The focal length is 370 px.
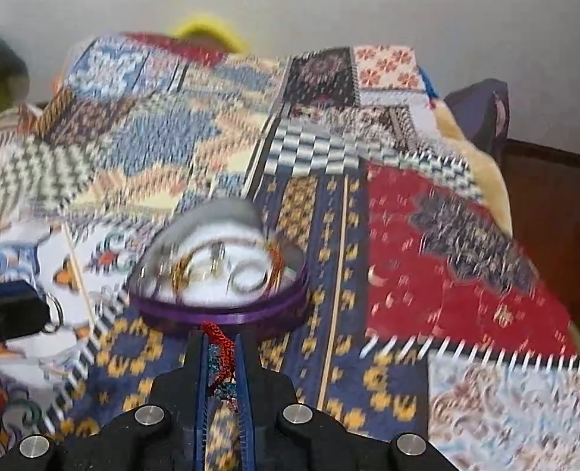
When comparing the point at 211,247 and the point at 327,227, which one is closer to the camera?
the point at 211,247

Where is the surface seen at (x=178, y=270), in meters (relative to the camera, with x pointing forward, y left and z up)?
(0.208, 0.065, -0.020)

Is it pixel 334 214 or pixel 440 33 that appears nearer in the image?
pixel 334 214

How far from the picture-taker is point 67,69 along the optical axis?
0.572m

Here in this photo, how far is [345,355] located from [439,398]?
0.054m

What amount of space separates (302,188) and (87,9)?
1485mm

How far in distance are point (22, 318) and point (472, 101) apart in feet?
4.806

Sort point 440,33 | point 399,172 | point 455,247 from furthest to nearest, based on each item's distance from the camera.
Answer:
point 440,33 → point 399,172 → point 455,247

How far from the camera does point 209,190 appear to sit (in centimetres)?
30.1

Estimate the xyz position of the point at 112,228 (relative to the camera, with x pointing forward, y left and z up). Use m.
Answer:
(0.275, 0.143, 0.007)

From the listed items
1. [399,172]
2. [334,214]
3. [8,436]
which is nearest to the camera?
[8,436]

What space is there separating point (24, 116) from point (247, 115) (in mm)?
876

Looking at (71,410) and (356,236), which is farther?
(356,236)

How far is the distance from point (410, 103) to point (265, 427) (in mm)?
644

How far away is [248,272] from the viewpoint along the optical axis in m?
0.210

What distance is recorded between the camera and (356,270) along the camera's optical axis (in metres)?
0.228

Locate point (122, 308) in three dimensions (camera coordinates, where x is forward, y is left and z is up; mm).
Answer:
(214, 106, -47)

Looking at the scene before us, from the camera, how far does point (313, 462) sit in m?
0.065

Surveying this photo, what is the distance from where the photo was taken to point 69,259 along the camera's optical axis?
250 millimetres

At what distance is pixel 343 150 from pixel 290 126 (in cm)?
6.9

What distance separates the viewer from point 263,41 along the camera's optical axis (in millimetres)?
1296

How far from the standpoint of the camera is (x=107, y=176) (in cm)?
32.7

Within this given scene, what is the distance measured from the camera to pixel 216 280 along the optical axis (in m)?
0.207
